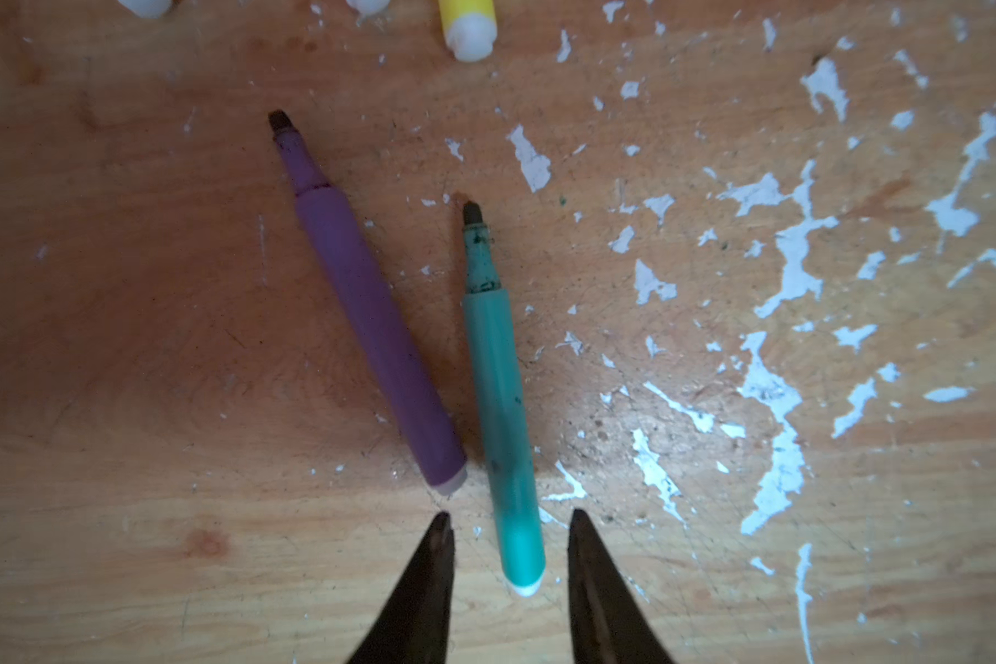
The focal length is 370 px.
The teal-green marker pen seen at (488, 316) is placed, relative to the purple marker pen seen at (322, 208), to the right in this shot.
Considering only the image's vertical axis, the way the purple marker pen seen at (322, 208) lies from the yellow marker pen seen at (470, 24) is down.
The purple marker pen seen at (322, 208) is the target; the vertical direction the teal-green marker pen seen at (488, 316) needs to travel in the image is up.
